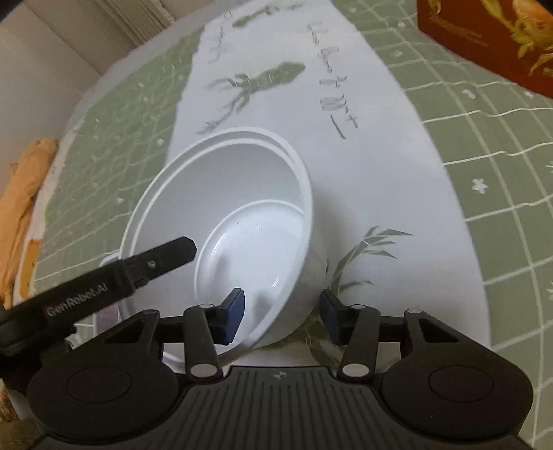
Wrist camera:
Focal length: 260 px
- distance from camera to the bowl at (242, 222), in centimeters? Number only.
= 17.0
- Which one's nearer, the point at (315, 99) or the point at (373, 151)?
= point at (373, 151)
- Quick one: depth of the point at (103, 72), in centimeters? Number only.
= 112.5
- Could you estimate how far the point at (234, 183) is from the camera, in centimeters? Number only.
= 16.5
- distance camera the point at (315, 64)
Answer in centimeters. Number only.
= 26.9
